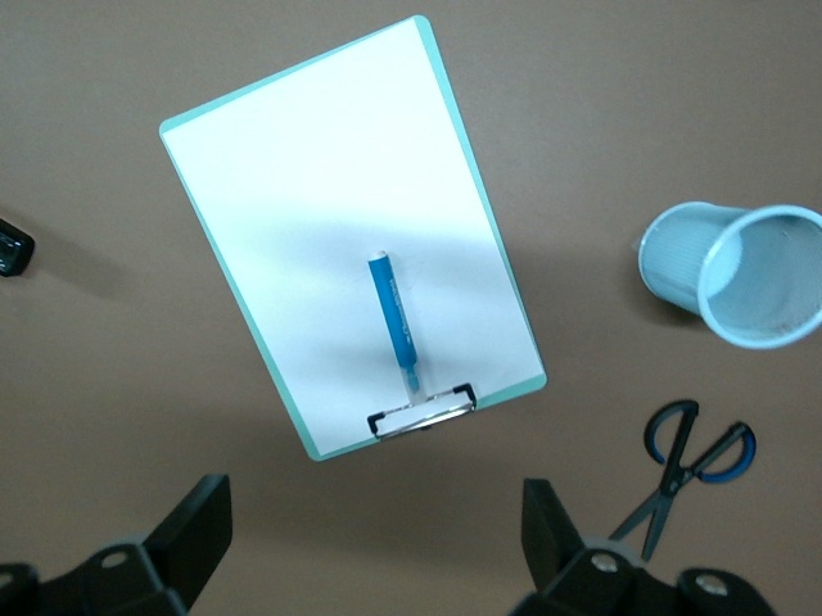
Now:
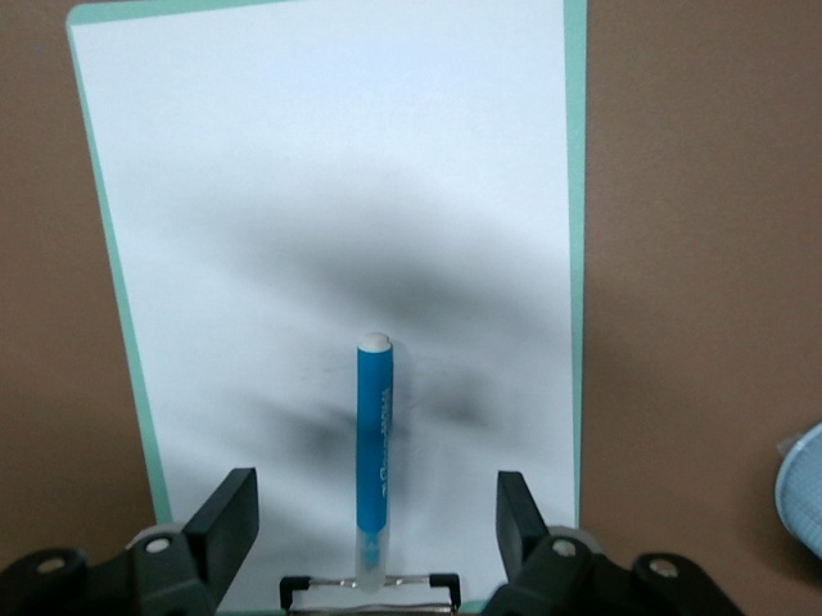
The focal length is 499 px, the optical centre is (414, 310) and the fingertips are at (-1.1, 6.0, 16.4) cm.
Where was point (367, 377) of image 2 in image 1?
[378, 274]
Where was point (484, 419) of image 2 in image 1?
[456, 282]
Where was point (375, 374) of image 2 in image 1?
[382, 271]
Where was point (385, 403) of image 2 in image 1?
[393, 287]
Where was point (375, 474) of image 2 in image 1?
[400, 331]
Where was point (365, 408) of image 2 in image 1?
[382, 292]
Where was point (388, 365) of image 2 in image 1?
[388, 265]
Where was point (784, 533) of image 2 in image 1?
[654, 297]
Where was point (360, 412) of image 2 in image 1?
[380, 296]
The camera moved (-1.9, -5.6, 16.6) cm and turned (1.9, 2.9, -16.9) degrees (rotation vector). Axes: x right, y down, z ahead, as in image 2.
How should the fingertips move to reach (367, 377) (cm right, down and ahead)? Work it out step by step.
Match in image 1: (378, 274)
Lens distortion: small
With the camera's turn undone = (378, 274) rotated by (-1.9, -2.9, 16.9) degrees = (363, 278)
Disparity in y = 278 − 377 = -99 px
Pixels from centre = 278 − 310 = -32 px
Depth = (focal length × move down − pixels from centre × move ahead) / disparity = (499 × (-5.6) − (-32) × 16.6) / (-99) = (-2794.4 − (-531.2)) / (-99) = -2263.2 / (-99) = 22.9 cm
Right of the camera = (x − centre x) × depth / focal length = (367 − 414) × 22.9 / 499 = -2.2 cm
Down from the camera = (y − centre y) × depth / focal length = (377 − 310) × 22.9 / 499 = 3.1 cm
Offset = (right, down, depth) − fingertips = (-2.2, 3.1, 22.9) − (-1.1, 6.0, 16.4) = (-1.1, -2.9, 6.5) cm
Is that point where the fingertips would close? no
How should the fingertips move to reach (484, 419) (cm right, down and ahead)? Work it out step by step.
Match in image 1: (456, 282)
Lens distortion: small
With the camera's turn undone = (456, 282) rotated by (-1.9, -2.9, 16.9) degrees = (435, 308)
Disparity in y = 308 − 419 = -111 px
Pixels from centre = 308 − 310 = -2 px
Depth = (focal length × move down − pixels from centre × move ahead) / disparity = (499 × (-5.6) − (-2) × 16.6) / (-111) = (-2794.4 − (-33.2)) / (-111) = -2761.2 / (-111) = 24.9 cm
Right of the camera = (x − centre x) × depth / focal length = (484 − 414) × 24.9 / 499 = 3.5 cm
Down from the camera = (y − centre y) × depth / focal length = (419 − 310) × 24.9 / 499 = 5.4 cm
Offset = (right, down, depth) − fingertips = (3.5, 5.4, 24.9) − (-1.1, 6.0, 16.4) = (4.6, -0.6, 8.5) cm
Is that point where the fingertips would close? no
